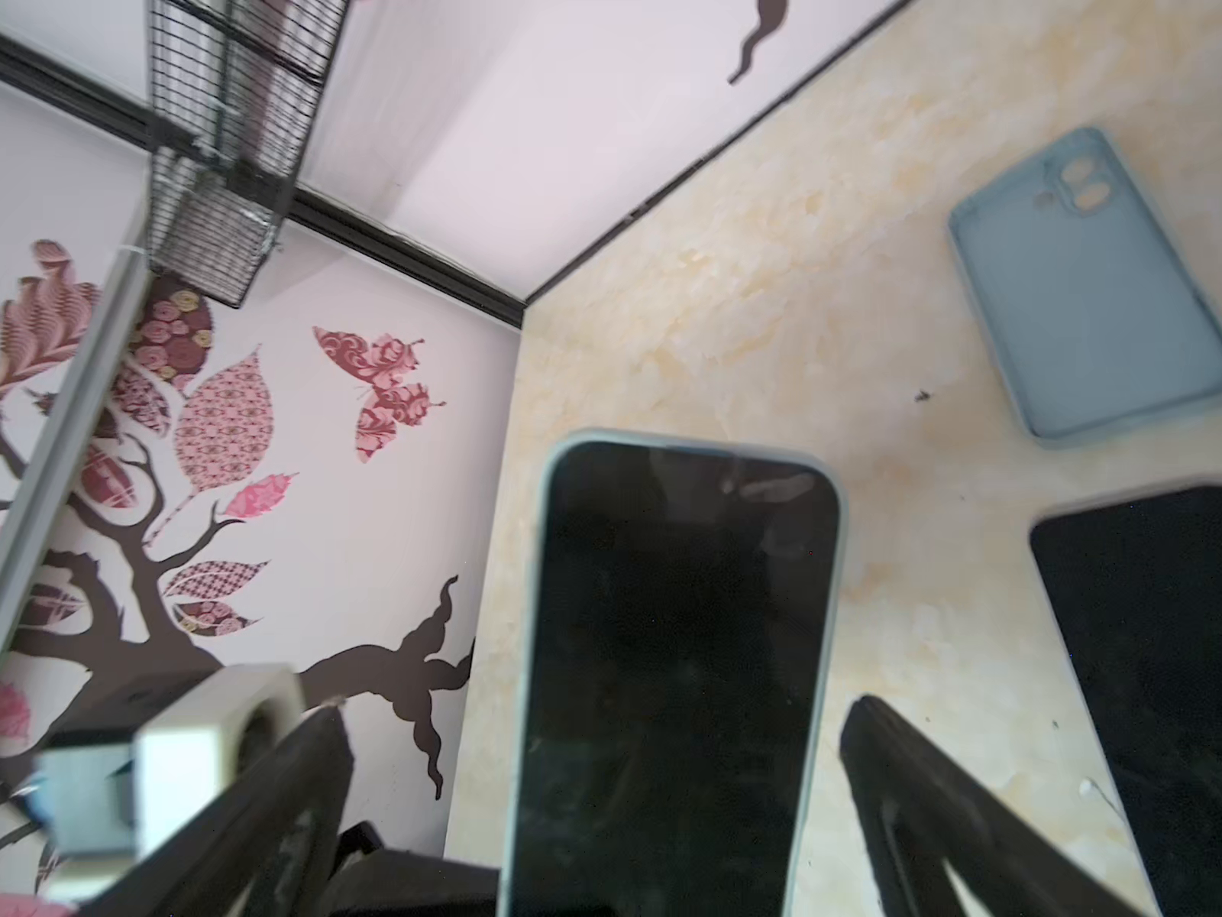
Does the left half of the photo contain less or more of the blue case at pixel (1108, 338) than the right half?
less

Moving the blue case at pixel (1108, 338) away from the photo's centre by pushing: which side is the pusher on, left or right?
left

